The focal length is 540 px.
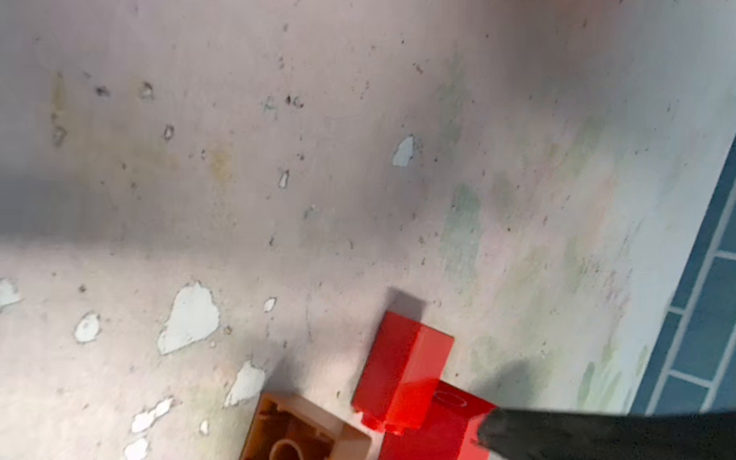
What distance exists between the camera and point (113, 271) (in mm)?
115

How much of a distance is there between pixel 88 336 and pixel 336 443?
0.276ft

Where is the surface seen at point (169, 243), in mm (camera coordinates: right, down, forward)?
(-48, 3, 126)

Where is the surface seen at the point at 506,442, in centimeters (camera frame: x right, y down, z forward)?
(3.8, 6.0, 18.0)

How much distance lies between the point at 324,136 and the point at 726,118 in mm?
518

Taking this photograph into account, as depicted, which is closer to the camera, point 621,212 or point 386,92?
point 386,92

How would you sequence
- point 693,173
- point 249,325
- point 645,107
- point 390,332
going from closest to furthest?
1. point 249,325
2. point 390,332
3. point 645,107
4. point 693,173

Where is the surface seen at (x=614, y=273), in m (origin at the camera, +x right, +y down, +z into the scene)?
(0.162, 0.033, 0.460)

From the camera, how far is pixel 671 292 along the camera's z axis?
643 mm

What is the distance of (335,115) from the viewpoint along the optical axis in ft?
0.547

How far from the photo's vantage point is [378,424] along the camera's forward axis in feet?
0.701

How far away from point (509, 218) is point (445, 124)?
3.27 inches

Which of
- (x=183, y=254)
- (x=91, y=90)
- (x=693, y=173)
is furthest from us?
(x=693, y=173)

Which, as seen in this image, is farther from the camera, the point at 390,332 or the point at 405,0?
the point at 390,332

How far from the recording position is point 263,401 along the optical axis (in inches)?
6.65

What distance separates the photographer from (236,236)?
5.68 inches

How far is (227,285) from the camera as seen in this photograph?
146 mm

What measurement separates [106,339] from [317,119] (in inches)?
3.27

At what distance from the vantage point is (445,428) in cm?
23.3

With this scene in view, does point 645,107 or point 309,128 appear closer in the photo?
point 309,128

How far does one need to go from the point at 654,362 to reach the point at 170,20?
70.8 cm

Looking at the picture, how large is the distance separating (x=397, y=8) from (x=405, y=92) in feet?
0.082

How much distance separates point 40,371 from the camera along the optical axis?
10.4 cm
